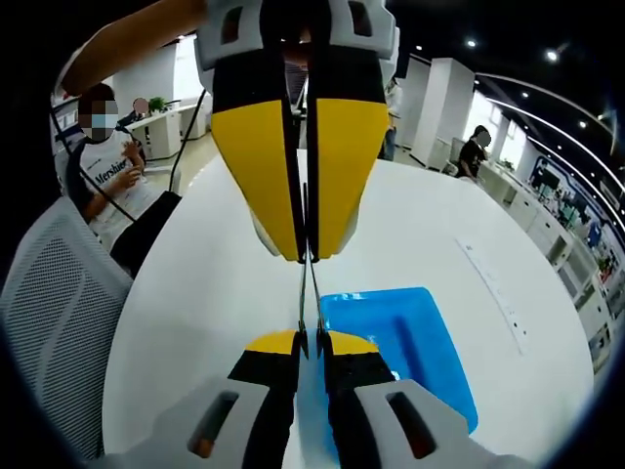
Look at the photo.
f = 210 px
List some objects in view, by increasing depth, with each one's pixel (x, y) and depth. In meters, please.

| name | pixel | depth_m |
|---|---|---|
| blue plastic tray | [409, 331] | 0.202 |
| white cabinet | [165, 141] | 2.303 |
| white cabinet | [198, 129] | 3.124 |

